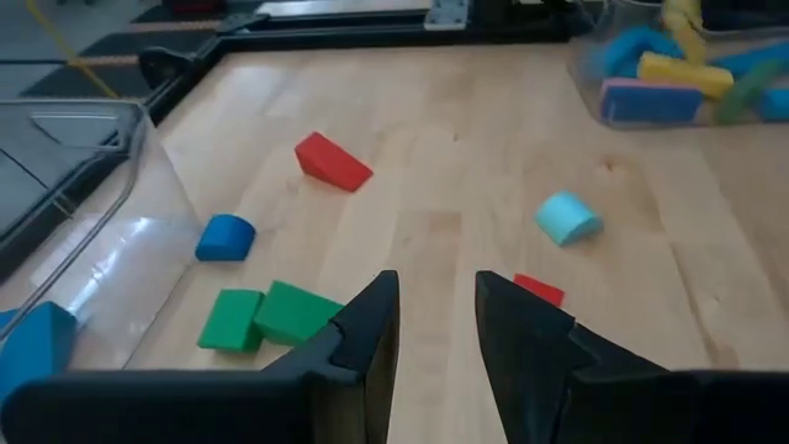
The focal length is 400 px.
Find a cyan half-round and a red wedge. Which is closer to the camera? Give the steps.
Cyan half-round: at (567, 218), depth ≈ 26.9 cm
Red wedge: at (331, 162), depth ≈ 34.2 cm
Comparison: 26.9 < 34.2
Answer: cyan half-round
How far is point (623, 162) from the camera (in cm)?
32.3
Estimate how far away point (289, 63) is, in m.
0.511
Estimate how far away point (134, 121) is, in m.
0.259
